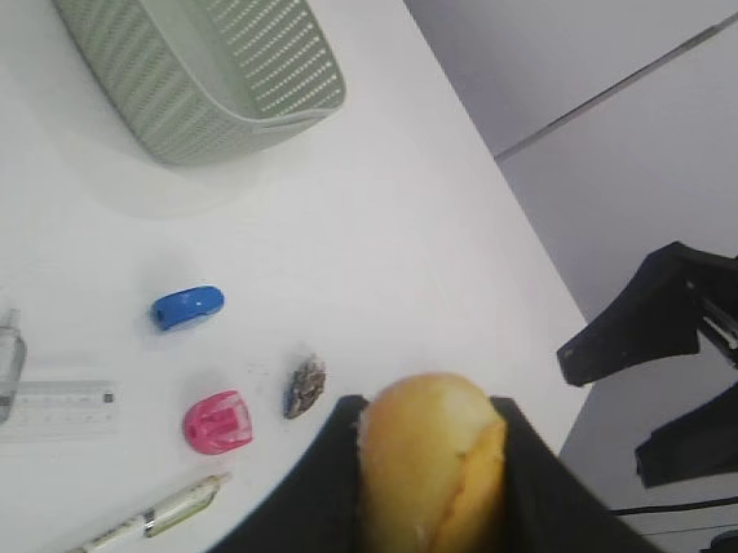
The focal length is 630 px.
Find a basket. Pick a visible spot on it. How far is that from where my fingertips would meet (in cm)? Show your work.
Where the fingertips would meet: pixel (426, 444), depth ≈ 12.0 cm
Basket: pixel (195, 105), depth ≈ 39.8 cm
Forward = object depth − fingertip depth = 39.8 − 12.0 = 27.8 cm
Right of the fingertips ≈ -13.8 cm
Down from the fingertips ≈ -13.9 cm
Straight-line distance = √(forward² + right² + down²) = √(27.8² + (-13.8)² + (-13.9)²) = 34.0 cm
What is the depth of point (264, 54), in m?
0.531
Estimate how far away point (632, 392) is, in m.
1.044
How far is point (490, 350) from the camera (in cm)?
67.7
